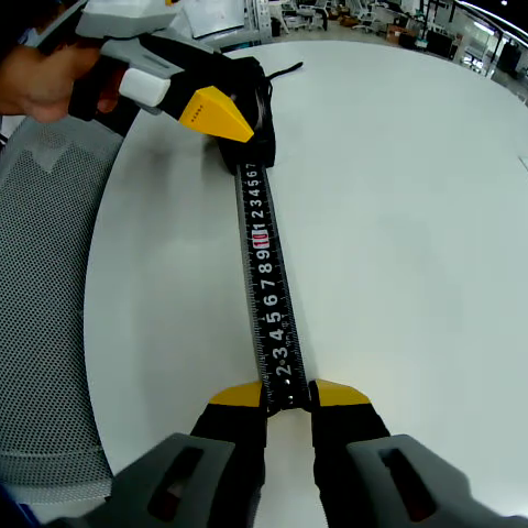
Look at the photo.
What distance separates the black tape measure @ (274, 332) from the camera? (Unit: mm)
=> Roughly 122 millimeters
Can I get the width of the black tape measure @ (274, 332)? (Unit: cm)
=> Roughly 2 centimeters
